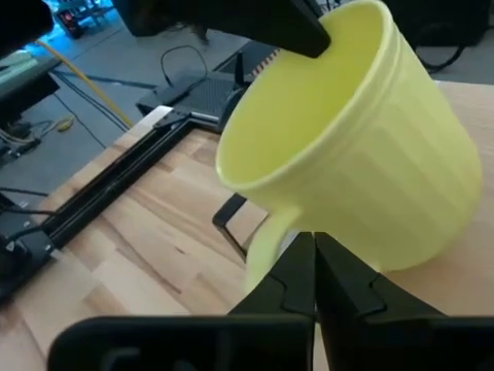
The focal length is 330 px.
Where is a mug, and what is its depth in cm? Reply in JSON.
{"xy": [348, 153], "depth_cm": 10.5}
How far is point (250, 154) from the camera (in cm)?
15.0
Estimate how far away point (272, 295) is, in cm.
6.5
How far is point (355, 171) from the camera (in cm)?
11.0
